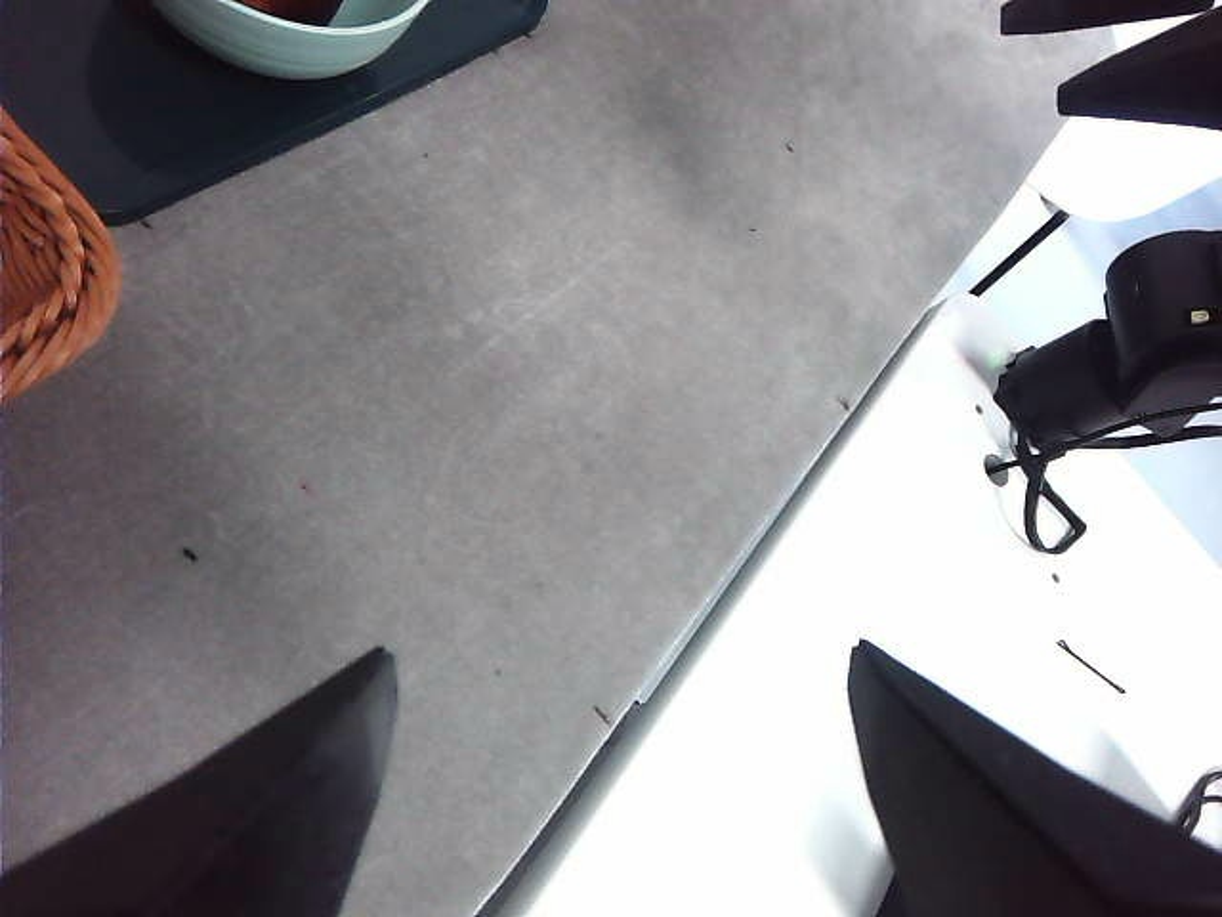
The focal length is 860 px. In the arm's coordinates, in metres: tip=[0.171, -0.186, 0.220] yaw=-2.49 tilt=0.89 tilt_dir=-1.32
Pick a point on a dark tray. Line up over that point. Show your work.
Dark tray: pixel (142, 115)
Spot straight below the gripper: (366, 788)
Error right in the picture ~ -0.113 m
Error up in the picture ~ 0.228 m
Picture right, in the arm's axes = (cos(yaw), sin(yaw)) = (cos(-2.49), sin(-2.49)) = (-0.795, -0.606)
Picture up, in the arm's axes = (-sin(yaw), cos(yaw)) = (0.606, -0.795)
Move = error right * picture right + error up * picture up = -0.113 * (-0.795, -0.606) + 0.228 * (0.606, -0.795) = (0.228, -0.113) m
New position = tip + move = (0.171, -0.186) + (0.228, -0.113) = (0.399, -0.299) m
Length of the move = sqrt(0.228**2 + (-0.113)**2) = 0.254 m
Lined up before the move (within 0.02 m)? 0.254 >= 0.02, so no
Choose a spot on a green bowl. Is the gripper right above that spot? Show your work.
Green bowl: pixel (260, 42)
Spot straight below the gripper: (366, 788)
Error right in the picture ~ -0.076 m
Error up in the picture ~ 0.239 m
Picture right, in the arm's axes = (cos(yaw), sin(yaw)) = (cos(-2.49), sin(-2.49)) = (-0.795, -0.606)
Picture up, in the arm's axes = (-sin(yaw), cos(yaw)) = (0.606, -0.795)
Move = error right * picture right + error up * picture up = -0.076 * (-0.795, -0.606) + 0.239 * (0.606, -0.795) = (0.205, -0.144) m
New position = tip + move = (0.171, -0.186) + (0.205, -0.144) = (0.376, -0.330) m
Length of the move = sqrt(0.205**2 + (-0.144)**2) = 0.251 m
Lined up (within 0.02 m)? 0.251 >= 0.02, so no
